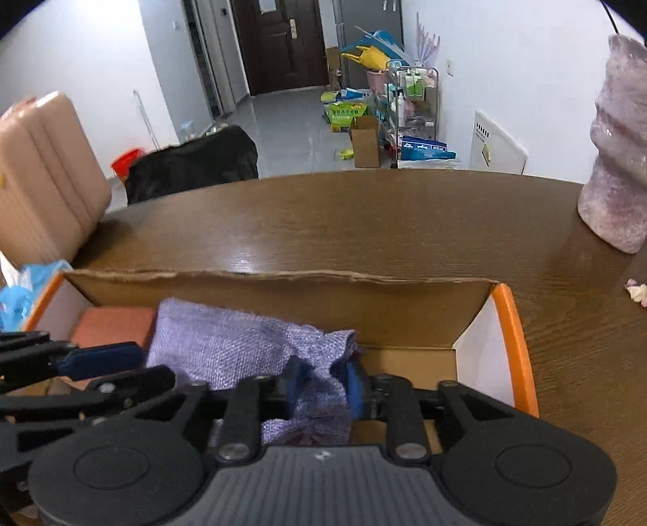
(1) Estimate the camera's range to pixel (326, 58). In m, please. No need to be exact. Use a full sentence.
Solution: The range from the camera to pixel (326, 58) is 3.2 m.
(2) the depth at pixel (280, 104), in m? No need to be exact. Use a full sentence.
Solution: The distance between the lens and pixel (280, 104) is 3.1 m.
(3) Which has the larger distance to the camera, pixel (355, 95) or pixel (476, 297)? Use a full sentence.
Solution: Of pixel (355, 95) and pixel (476, 297), the one farther from the camera is pixel (355, 95).
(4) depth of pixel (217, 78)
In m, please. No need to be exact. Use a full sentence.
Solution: The estimated depth of pixel (217, 78) from the camera is 2.7 m.
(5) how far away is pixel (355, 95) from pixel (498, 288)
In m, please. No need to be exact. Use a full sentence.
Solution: Measured in 3D, the distance from pixel (498, 288) to pixel (355, 95) is 2.6 m.
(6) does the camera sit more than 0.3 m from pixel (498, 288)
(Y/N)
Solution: N
